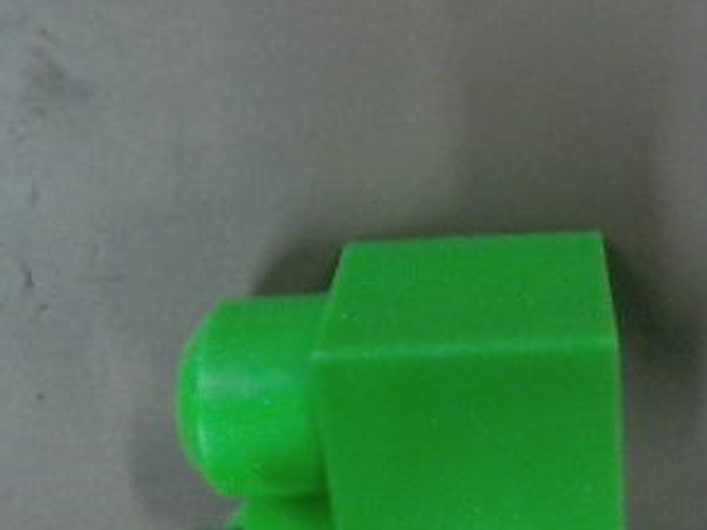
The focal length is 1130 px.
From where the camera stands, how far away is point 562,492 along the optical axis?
0.144 m

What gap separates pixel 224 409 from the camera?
15.1cm

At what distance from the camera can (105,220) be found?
17.0 centimetres

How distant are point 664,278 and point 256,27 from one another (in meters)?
0.069

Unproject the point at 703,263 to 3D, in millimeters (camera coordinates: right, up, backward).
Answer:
(51, 0, -162)

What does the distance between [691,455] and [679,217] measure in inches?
1.63

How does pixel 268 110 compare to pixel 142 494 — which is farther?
pixel 142 494

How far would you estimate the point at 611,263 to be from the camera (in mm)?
163

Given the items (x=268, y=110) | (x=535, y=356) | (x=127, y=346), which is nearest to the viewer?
(x=535, y=356)

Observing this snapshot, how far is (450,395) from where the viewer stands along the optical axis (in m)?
0.140

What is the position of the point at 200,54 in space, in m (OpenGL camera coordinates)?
(-0.021, 0.029, -0.156)

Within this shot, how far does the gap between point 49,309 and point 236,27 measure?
2.12 inches

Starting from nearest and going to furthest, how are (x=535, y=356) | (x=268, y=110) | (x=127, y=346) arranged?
(x=535, y=356) → (x=268, y=110) → (x=127, y=346)

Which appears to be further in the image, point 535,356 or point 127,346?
point 127,346

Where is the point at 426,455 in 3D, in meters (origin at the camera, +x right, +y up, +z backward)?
(0.009, -0.024, -0.144)

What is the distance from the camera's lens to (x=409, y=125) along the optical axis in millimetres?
157

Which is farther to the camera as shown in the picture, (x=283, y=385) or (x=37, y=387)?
(x=37, y=387)

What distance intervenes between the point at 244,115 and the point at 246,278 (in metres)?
0.026

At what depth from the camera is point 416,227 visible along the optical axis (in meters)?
0.165

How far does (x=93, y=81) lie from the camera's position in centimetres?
16.0

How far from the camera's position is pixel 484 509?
14.7 cm

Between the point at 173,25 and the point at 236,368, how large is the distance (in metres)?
0.047

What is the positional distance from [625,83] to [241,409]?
6.7 cm
